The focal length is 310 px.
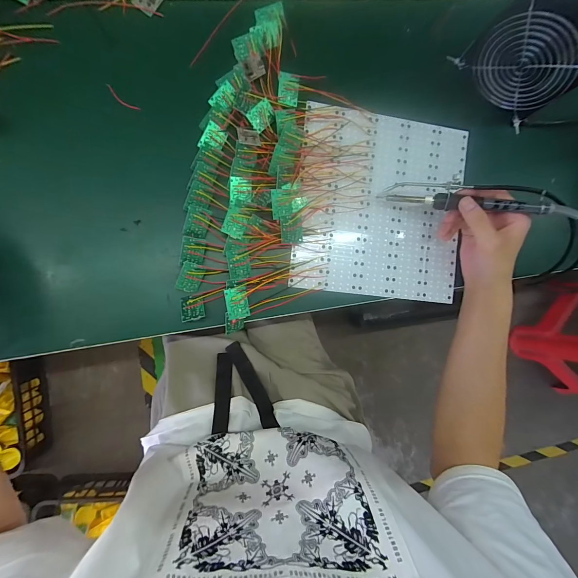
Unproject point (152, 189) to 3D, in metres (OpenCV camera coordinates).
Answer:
(-0.166, -0.121, 0.373)

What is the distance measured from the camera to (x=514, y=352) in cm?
138.6

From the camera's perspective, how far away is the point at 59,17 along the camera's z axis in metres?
0.354

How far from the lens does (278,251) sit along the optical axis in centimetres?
38.9

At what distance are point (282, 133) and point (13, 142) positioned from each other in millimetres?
303

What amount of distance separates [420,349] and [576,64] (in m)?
0.970

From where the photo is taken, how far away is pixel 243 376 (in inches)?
19.53

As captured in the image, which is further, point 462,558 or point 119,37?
point 119,37

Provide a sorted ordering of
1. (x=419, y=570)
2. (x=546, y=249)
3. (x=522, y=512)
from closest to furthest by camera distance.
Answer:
1. (x=419, y=570)
2. (x=522, y=512)
3. (x=546, y=249)

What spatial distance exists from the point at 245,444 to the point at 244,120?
40.7 cm

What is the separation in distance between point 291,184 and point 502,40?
12.06 inches

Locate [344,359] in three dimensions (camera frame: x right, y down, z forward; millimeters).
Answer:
(220, 278, 1218)

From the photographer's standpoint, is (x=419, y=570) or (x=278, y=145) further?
(x=278, y=145)

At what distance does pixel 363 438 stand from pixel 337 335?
69.8 centimetres

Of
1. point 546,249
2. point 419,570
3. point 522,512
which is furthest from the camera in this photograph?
point 546,249

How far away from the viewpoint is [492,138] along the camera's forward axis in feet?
1.465

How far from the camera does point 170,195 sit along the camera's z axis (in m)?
0.372

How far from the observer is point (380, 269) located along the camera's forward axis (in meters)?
0.410

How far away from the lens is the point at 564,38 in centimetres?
34.5

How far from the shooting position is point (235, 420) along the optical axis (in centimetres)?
44.9

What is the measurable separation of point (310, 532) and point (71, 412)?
1.012m

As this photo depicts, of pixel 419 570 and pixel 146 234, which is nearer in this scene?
pixel 419 570

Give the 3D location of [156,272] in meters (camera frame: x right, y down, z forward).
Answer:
(-0.160, -0.020, 0.371)
